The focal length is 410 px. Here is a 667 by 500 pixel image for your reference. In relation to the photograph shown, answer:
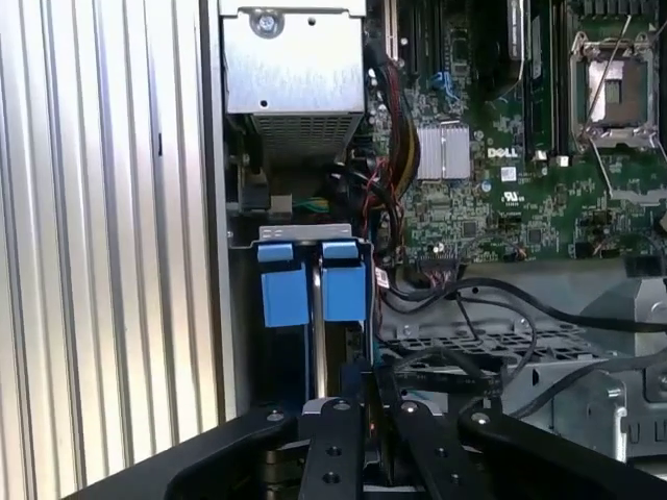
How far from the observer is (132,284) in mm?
338

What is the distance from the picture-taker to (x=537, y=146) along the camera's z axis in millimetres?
332

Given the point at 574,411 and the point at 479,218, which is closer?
the point at 574,411

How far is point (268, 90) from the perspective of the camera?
184 mm

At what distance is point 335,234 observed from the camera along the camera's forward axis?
0.199 metres

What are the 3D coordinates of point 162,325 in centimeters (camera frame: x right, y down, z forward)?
(-14.2, 5.8, 34.2)

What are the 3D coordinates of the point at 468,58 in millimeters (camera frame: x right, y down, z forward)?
(112, -163, 339)

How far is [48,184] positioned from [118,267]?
0.085 m

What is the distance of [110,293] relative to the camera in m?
0.336

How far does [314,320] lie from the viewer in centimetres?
20.7

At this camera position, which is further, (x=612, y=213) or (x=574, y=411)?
(x=612, y=213)

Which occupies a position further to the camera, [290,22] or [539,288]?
[539,288]

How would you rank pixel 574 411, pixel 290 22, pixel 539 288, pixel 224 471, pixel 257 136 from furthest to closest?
pixel 539 288 → pixel 574 411 → pixel 257 136 → pixel 290 22 → pixel 224 471

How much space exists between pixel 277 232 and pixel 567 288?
0.296 metres

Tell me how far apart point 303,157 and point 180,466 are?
0.238 metres

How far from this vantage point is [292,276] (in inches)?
7.78

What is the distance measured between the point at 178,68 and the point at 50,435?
0.320 m

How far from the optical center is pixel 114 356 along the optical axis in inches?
13.30

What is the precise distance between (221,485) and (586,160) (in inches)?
15.12

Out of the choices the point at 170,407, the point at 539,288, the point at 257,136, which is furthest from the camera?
the point at 539,288

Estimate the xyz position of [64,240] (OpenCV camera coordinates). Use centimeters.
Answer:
(-21.7, -1.2, 33.1)

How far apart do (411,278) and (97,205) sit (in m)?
0.264

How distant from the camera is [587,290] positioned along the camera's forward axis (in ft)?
1.214
